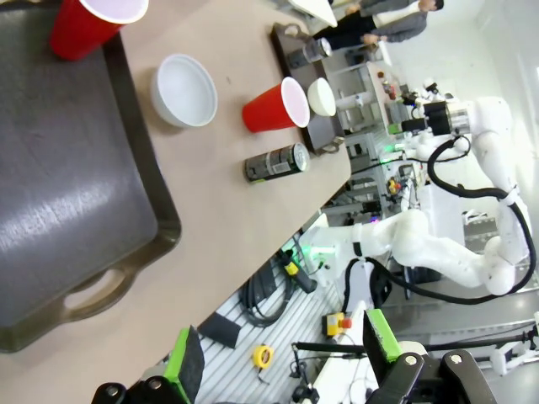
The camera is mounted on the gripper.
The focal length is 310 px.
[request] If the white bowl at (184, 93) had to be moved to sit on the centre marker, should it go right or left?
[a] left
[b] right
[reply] [b]
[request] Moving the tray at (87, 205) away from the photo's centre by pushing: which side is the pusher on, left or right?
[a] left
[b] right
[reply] [b]
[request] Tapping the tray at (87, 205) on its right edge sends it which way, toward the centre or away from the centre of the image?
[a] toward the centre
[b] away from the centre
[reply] [b]
